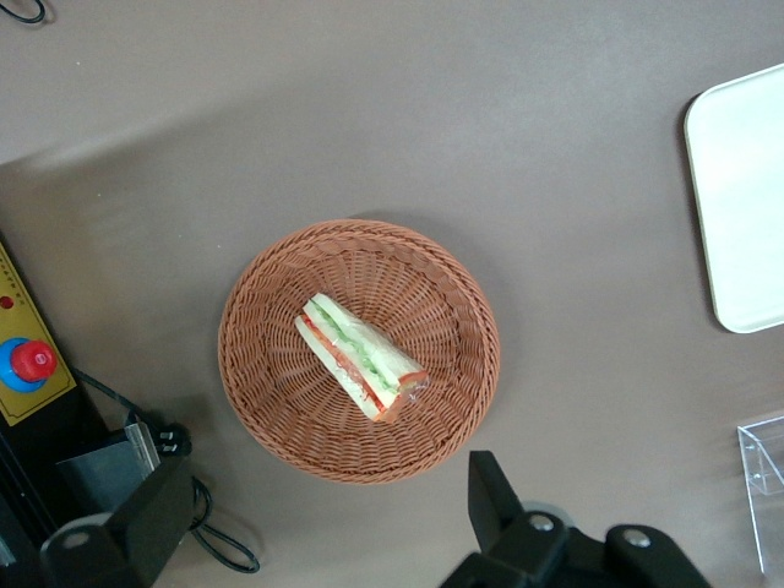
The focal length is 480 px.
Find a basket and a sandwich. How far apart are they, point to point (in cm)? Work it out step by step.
Basket: pixel (398, 281), depth ≈ 51.2 cm
Sandwich: pixel (380, 376), depth ≈ 43.6 cm
Offset across the image ≈ 9.2 cm
Depth offset = 51.2 - 43.6 = 7.6 cm
Distance = sqrt(offset across the image^2 + depth offset^2) = sqrt(9.2^2 + 7.6^2) = 11.9 cm
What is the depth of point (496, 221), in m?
0.508
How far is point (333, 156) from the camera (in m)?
0.496
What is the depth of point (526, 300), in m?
0.529
